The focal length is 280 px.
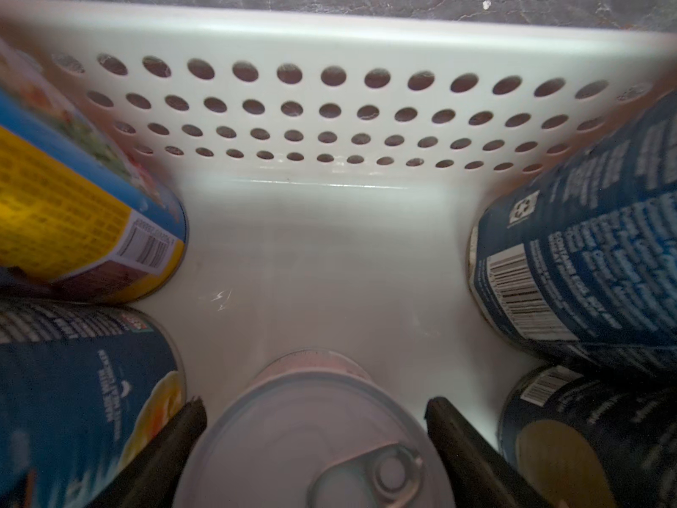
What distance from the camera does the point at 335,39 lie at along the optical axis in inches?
3.32

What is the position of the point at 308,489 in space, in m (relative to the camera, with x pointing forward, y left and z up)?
(0.067, 0.007, -0.051)

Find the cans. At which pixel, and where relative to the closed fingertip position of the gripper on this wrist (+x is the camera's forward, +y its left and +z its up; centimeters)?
(22, 184), offset (-3.7, 6.3, 6.4)

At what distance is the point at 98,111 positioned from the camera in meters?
0.105

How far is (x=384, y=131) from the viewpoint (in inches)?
4.75

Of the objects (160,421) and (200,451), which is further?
(160,421)

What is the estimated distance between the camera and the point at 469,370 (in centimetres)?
14.7

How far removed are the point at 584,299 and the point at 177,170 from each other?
6.98 inches

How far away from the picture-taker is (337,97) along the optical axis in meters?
0.103

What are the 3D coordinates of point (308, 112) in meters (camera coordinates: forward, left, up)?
(0.110, 0.012, 0.051)

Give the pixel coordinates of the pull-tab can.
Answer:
(285,431)

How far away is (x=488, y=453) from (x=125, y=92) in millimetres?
155

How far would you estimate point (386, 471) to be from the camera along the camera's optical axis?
2.71 inches

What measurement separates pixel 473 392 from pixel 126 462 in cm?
14.5

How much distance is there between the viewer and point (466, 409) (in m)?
0.144

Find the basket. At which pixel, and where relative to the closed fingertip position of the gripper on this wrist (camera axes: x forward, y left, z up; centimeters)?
(308, 39), offset (-1.1, 0.1, 11.0)

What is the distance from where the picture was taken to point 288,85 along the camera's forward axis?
0.322ft

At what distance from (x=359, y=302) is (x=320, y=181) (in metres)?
0.064

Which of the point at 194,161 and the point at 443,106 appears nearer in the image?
the point at 443,106
